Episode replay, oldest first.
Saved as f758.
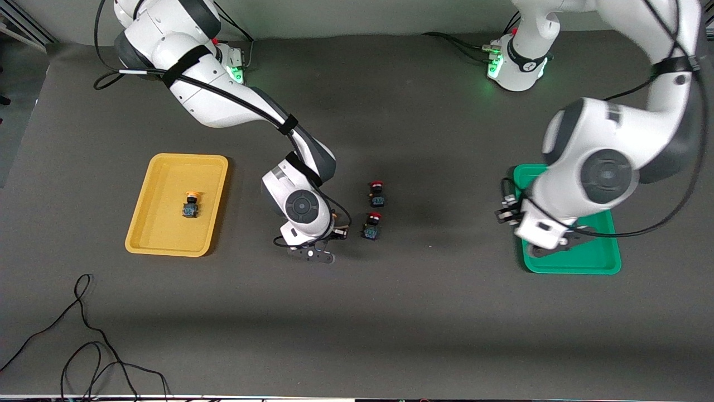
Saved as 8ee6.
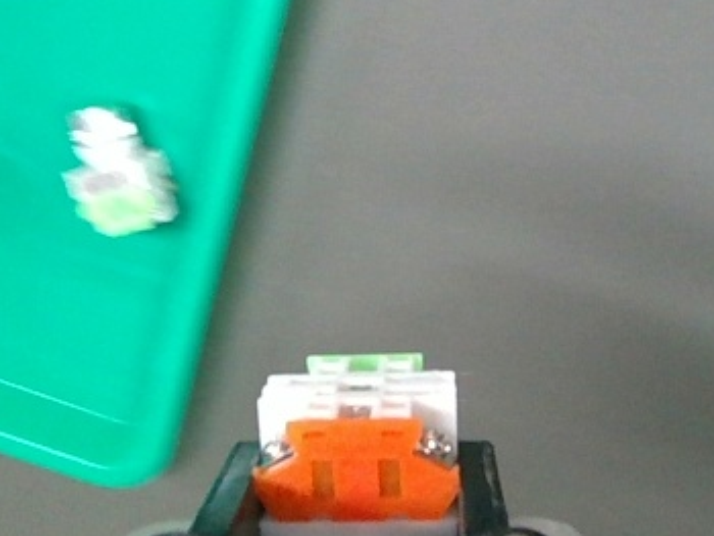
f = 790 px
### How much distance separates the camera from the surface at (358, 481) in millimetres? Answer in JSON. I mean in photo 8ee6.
{"estimate_mm": 142}

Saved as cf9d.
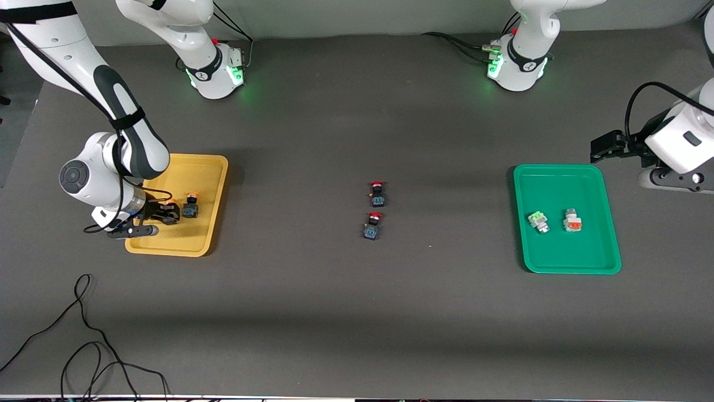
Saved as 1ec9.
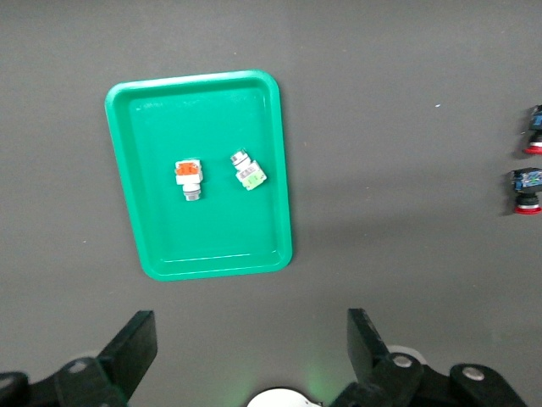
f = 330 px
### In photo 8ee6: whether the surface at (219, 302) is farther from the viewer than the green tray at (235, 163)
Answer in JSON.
{"estimate": true}

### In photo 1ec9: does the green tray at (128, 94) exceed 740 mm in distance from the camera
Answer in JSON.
{"estimate": false}

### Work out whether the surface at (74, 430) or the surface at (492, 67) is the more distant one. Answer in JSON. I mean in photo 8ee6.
{"estimate": "surface at (74, 430)"}

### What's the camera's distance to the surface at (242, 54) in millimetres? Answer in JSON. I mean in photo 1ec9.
{"estimate_mm": 498}

